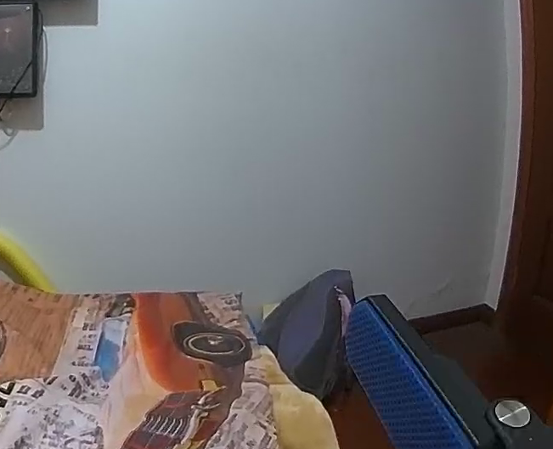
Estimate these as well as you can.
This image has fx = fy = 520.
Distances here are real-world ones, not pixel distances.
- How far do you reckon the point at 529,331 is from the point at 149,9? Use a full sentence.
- The distance separating the point at 529,331 and the point at 149,9 is roughly 192.8 centimeters.
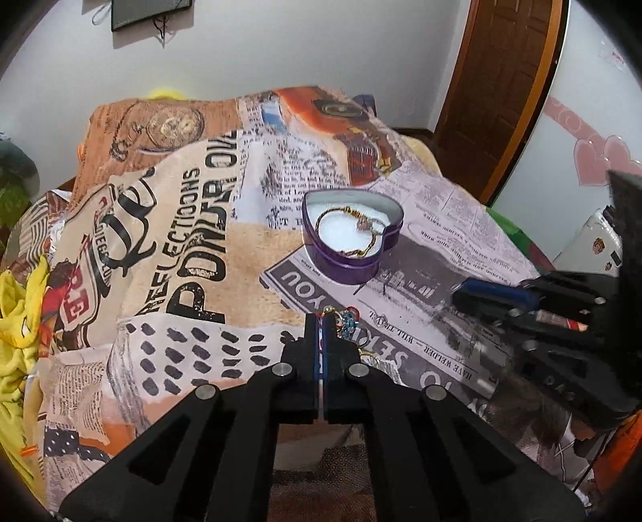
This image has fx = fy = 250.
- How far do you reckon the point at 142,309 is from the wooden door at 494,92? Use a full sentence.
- The distance separating the point at 142,309 and the wooden door at 494,92 is roughly 210.1 centimeters.
